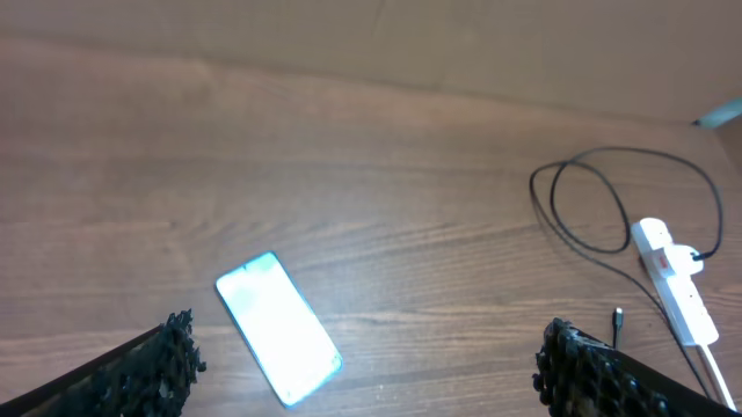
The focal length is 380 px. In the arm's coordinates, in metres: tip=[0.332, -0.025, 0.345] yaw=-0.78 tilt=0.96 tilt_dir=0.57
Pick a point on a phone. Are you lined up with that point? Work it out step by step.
Phone: pixel (292, 346)
Spot straight below the gripper: (266, 385)
Gap right in the picture ≈ 0.023 m
Gap up in the picture ≈ 0.039 m
Picture right, in the arm's axes = (cos(yaw), sin(yaw)) = (cos(-0.78), sin(-0.78)) = (0.711, -0.703)
Picture up, in the arm's axes = (-sin(yaw), cos(yaw)) = (0.703, 0.711)
Move = gap right × picture right + gap up × picture up = 0.023 × (0.711, -0.703) + 0.039 × (0.703, 0.711) = (0.044, 0.012) m
Goal = tip + move = (0.332, -0.025) + (0.044, 0.012) = (0.376, -0.013) m
Distance to move = √(0.044² + 0.012²) = 0.046 m
Lined up (within 0.02 m)? 0.046 ≥ 0.02, so no
